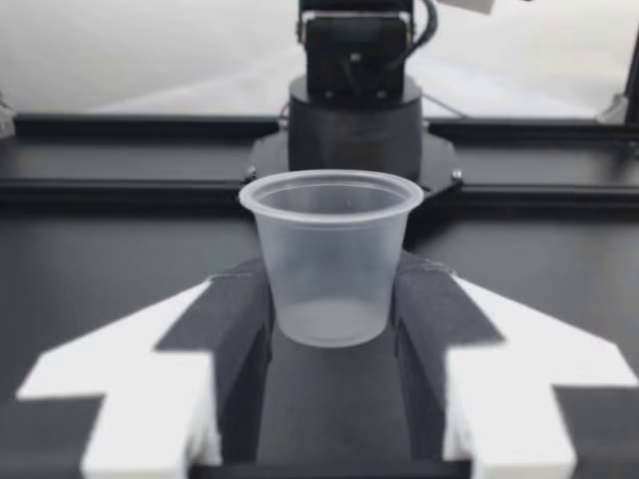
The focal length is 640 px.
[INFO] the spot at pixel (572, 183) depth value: 57.9 centimetres
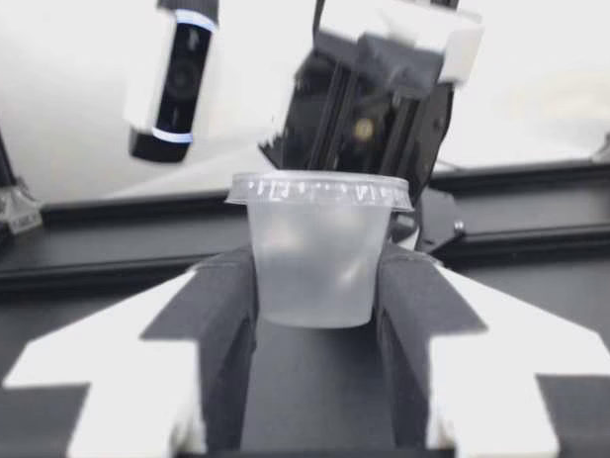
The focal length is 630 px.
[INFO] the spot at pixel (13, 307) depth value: 61.0 centimetres
